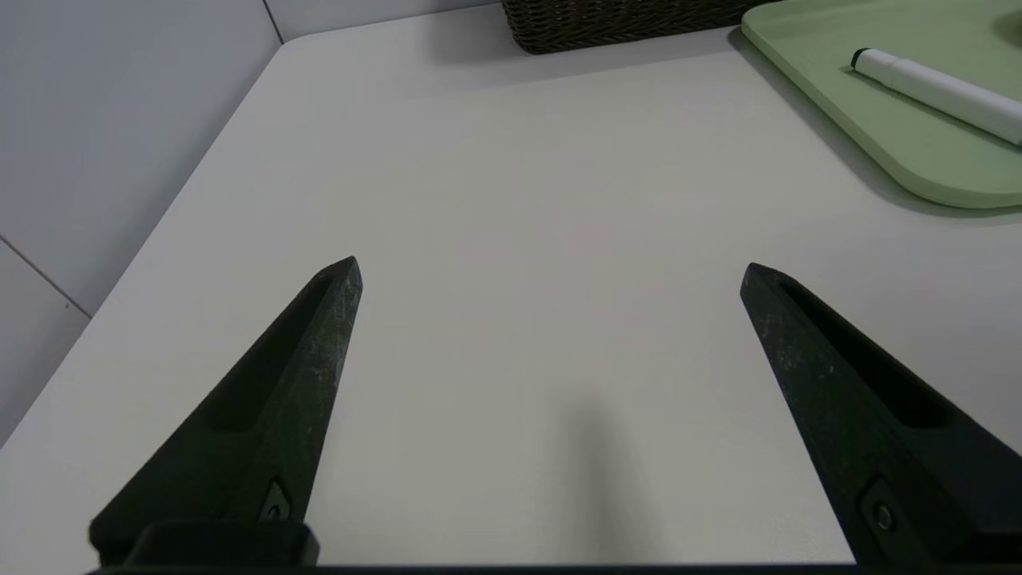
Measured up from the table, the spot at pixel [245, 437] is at 11 centimetres.
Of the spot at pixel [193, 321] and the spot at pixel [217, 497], the spot at pixel [217, 497] is higher.
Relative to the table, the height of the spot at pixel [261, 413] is 11 centimetres.
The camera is 17 centimetres above the table.
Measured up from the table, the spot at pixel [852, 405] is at 9 centimetres.
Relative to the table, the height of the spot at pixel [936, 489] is 10 centimetres.
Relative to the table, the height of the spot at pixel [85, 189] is 4 centimetres.
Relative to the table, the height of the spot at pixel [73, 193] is 4 centimetres.
